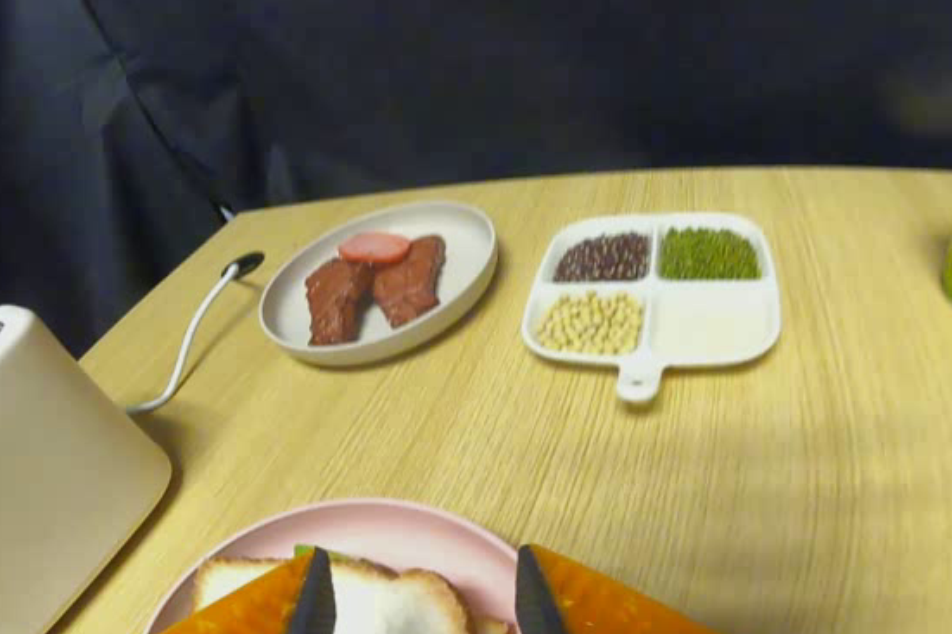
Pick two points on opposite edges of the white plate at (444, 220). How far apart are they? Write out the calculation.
Physical span ≈ 20.7 cm
Edges: (264, 331), (495, 238)
Span in pixels = √((495 - 264)² + (331 - 238)²) = 249 px
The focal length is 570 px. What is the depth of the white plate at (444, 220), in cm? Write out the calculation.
Depth = focal length · physical span / span in pixels = 570 · 20.7 / 249 = 47.4 cm
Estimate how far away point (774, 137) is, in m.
0.463
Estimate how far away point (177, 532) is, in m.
0.309
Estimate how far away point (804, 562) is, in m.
0.176
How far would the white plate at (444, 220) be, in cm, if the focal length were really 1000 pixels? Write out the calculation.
Depth = focal length · physical span / span in pixels = 1000 · 20.7 / 249 = 83.1 cm
